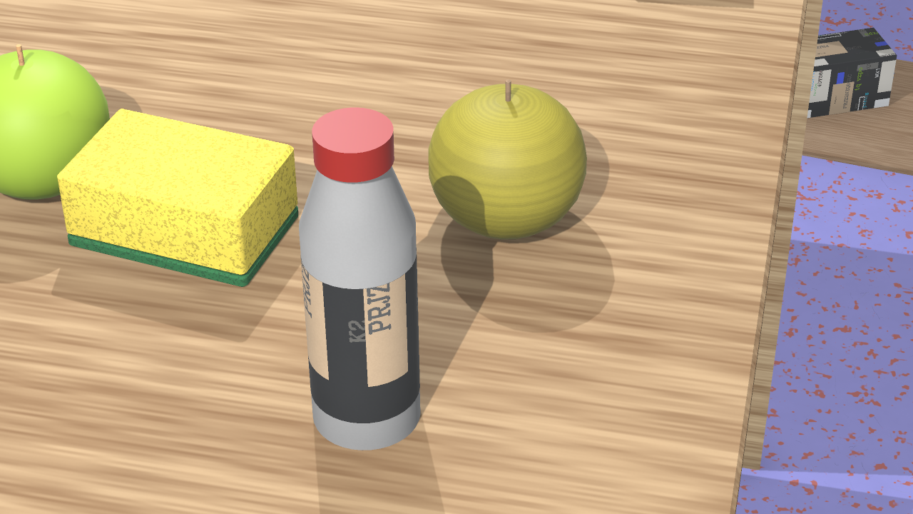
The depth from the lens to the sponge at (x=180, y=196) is 0.812 meters.
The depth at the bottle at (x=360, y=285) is 0.690 meters.
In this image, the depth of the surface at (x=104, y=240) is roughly 0.840 meters.
